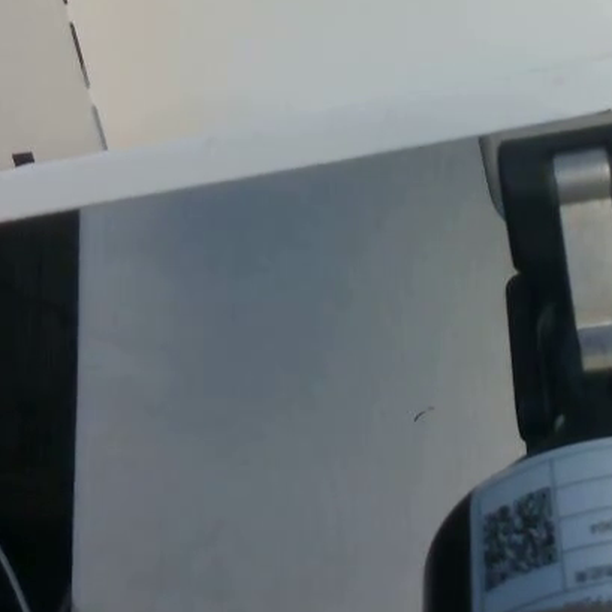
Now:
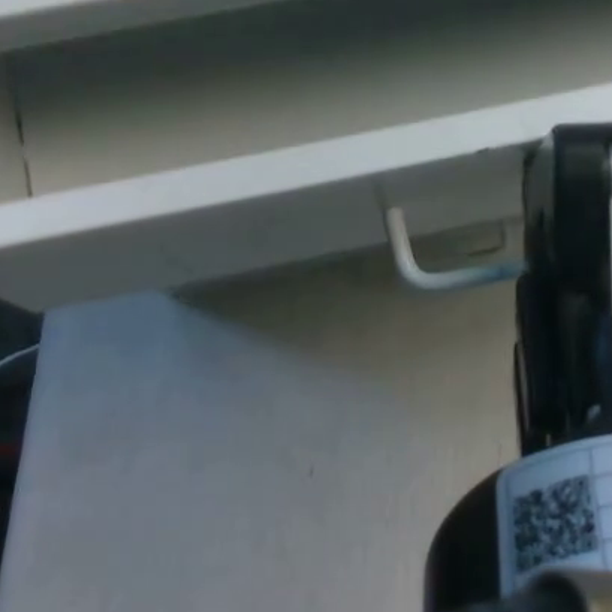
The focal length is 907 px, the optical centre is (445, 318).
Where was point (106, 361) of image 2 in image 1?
out of view
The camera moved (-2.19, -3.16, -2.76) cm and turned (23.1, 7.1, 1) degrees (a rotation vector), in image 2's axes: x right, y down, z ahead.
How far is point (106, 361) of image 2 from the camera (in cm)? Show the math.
In image 1: out of view, so can't triangulate
Depth ≈ 57.0 cm
